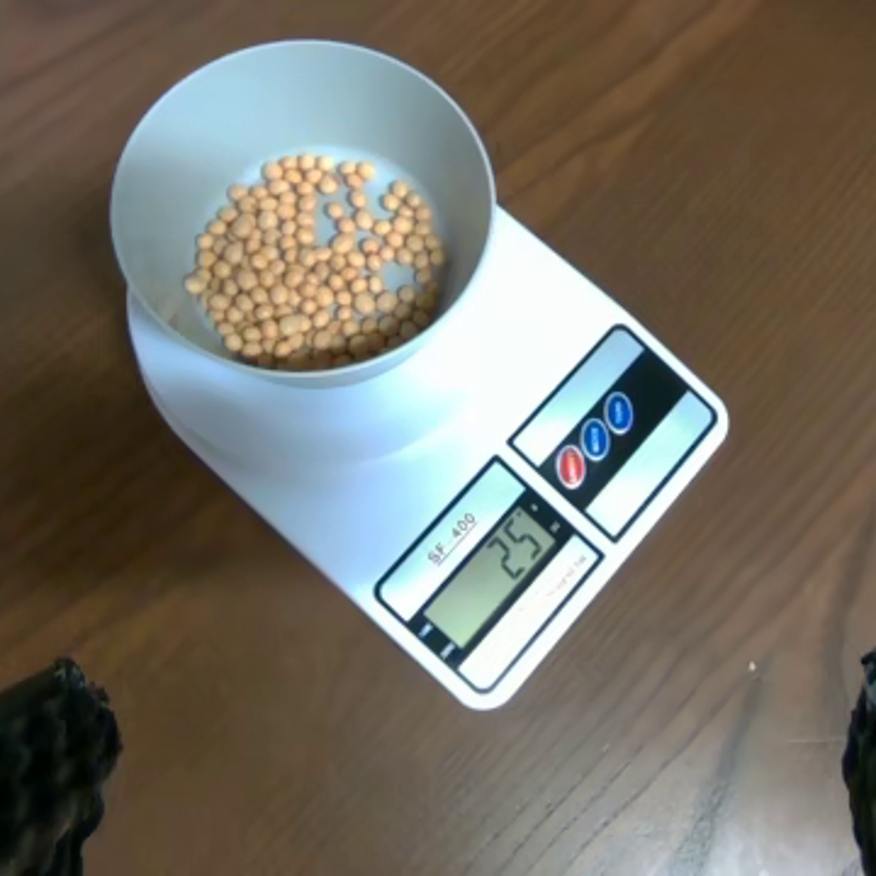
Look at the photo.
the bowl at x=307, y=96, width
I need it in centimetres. 11.7 cm.
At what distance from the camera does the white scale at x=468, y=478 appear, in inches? 11.4 in.
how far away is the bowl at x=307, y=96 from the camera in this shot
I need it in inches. 11.0 in.
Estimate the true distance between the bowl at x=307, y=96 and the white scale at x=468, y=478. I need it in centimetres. 14.8 cm.
